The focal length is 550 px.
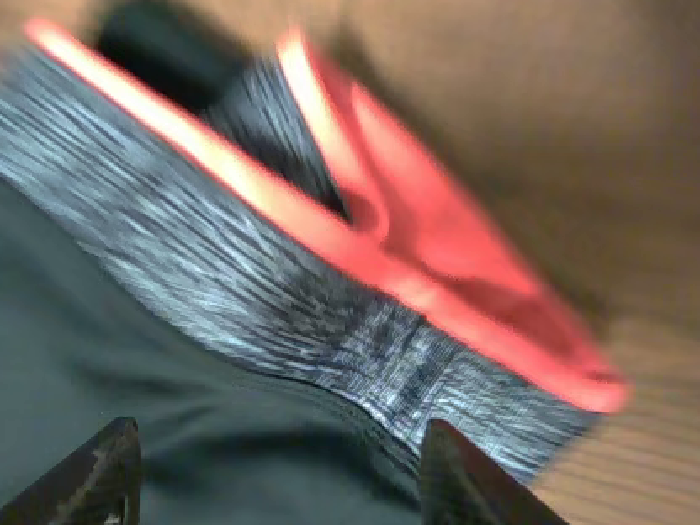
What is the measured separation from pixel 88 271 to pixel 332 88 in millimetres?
107

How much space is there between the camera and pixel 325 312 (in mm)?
170

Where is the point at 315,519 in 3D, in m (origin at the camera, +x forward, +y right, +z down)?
(0.179, -0.012, 0.084)

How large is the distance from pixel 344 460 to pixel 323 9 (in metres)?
0.151

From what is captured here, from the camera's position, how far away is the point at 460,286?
0.560 ft

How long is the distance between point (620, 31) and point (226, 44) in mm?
127

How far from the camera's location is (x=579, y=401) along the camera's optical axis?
0.161 metres

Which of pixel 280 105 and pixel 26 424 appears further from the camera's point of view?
pixel 26 424

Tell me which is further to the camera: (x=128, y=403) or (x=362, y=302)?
(x=128, y=403)

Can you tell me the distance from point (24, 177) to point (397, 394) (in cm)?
15.1

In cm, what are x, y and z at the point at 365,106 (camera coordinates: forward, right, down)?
(17.2, 0.5, -4.8)

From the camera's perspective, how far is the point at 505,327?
0.164m

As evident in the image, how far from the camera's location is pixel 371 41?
0.185 m

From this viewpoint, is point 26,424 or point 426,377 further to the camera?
point 26,424

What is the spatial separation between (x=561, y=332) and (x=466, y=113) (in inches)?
2.90

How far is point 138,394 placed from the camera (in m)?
0.187

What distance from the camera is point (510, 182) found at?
0.590ft

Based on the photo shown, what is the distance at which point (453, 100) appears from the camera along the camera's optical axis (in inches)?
7.16

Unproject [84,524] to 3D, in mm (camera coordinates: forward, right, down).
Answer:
(66, -34, 34)

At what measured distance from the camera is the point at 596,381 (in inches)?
6.36
